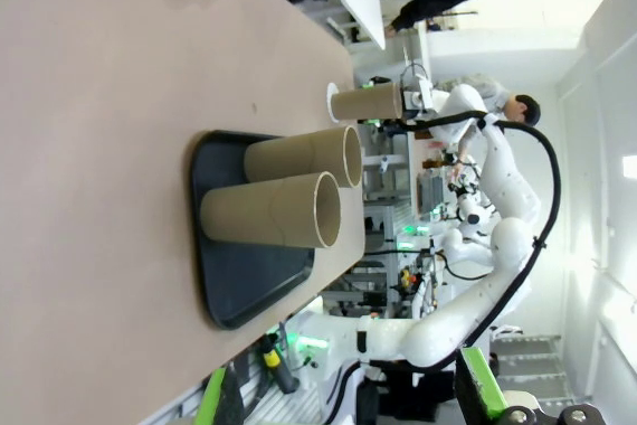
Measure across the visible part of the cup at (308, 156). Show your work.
True span: about 16.9 cm
Edge pixels: (245, 156), (360, 156)
Span in the image = 360 - 245 = 115 px
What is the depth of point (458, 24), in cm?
372.5
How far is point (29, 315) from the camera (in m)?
0.26
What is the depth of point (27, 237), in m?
0.26
